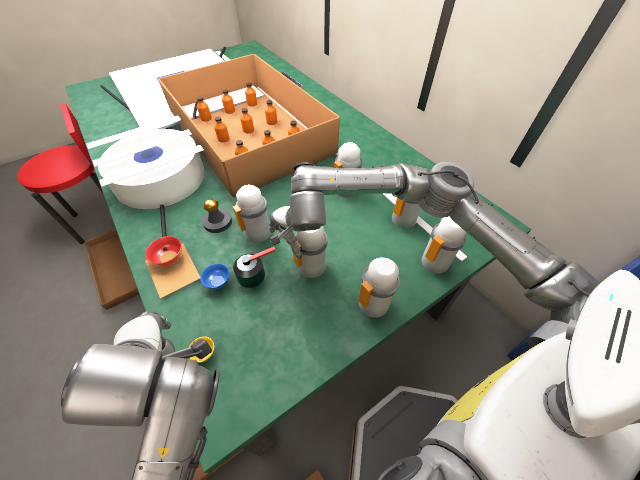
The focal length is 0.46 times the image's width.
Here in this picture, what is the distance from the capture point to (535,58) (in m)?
1.09

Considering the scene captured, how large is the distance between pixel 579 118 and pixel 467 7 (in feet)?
1.97

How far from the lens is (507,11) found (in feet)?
3.59

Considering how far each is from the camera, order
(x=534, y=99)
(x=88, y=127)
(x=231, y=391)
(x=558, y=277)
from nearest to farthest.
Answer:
(x=558, y=277) → (x=231, y=391) → (x=534, y=99) → (x=88, y=127)

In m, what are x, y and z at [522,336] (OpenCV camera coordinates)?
(1.099, 0.524, 1.667)

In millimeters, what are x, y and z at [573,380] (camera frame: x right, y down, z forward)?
(251, 139, 304)

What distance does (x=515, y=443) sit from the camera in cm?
41.9

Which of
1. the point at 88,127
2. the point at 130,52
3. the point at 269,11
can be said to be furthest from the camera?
the point at 130,52

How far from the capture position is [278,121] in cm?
155.4

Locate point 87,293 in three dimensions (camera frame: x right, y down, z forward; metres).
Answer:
(-1.388, 0.319, 1.833)

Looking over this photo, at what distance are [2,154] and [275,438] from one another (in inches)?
123.88

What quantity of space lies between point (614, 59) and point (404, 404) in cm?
135.8

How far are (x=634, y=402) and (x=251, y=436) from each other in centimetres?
70.5

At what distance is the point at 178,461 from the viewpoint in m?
0.32

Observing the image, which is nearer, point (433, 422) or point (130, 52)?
point (433, 422)

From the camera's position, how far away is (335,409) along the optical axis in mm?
1450

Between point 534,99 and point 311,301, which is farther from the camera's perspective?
point 534,99

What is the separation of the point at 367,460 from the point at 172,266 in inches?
38.58

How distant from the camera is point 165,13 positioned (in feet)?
8.40

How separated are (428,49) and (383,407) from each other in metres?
1.58

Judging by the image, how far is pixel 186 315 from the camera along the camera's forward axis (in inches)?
35.91

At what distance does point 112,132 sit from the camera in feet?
4.95

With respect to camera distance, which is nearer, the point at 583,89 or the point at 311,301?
the point at 311,301
